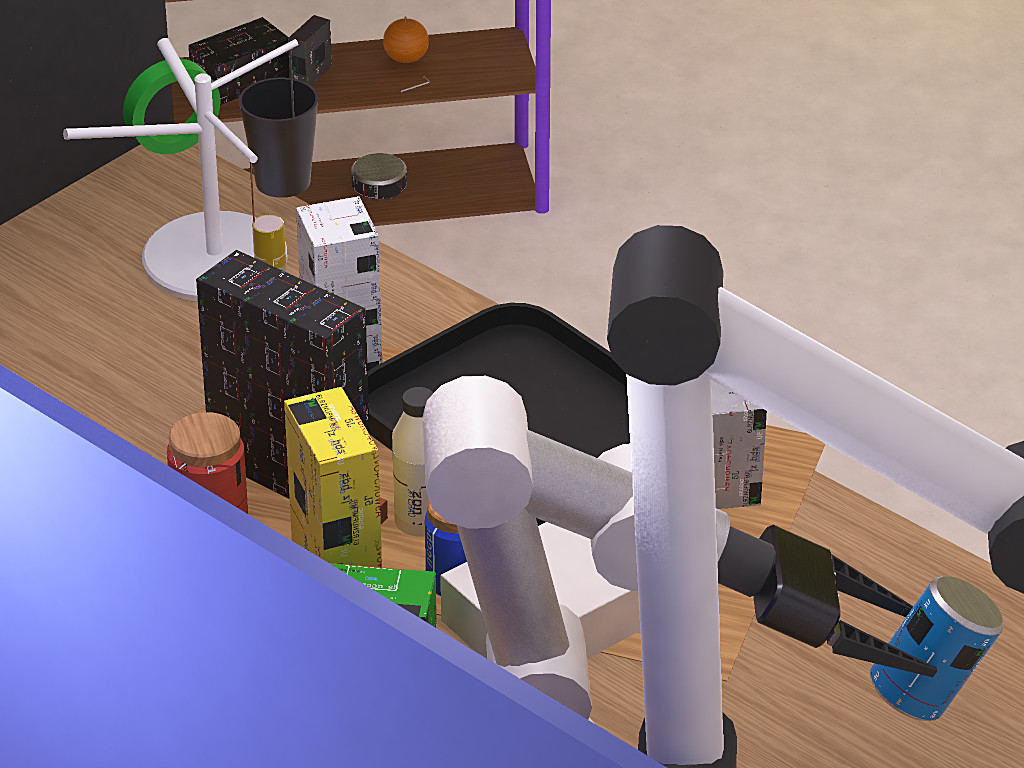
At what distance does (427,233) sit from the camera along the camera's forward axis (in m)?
4.871

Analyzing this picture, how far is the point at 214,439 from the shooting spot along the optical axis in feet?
10.060

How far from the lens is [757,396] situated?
2407mm

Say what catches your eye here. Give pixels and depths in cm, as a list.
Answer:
- battery (270,241): 332.0 cm
- can (940,642): 276.4 cm

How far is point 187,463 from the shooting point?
305.7 centimetres

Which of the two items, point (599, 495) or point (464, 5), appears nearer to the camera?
point (599, 495)

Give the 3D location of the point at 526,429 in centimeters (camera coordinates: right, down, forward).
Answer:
(1.2, 3.7, 265.4)

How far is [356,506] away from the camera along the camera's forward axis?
2.980m

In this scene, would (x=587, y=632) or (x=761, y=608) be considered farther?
(x=587, y=632)

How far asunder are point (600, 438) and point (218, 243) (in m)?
0.503

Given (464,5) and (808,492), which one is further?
(464,5)

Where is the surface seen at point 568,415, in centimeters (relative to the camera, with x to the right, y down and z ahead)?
(5.7, 3.2, 326.0)

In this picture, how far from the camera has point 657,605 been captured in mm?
2554

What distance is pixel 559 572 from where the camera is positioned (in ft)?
9.804

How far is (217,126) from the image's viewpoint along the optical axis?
10.907ft

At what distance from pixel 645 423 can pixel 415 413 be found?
62.4cm

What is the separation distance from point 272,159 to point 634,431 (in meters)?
1.091

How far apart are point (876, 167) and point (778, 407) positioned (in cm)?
265.0
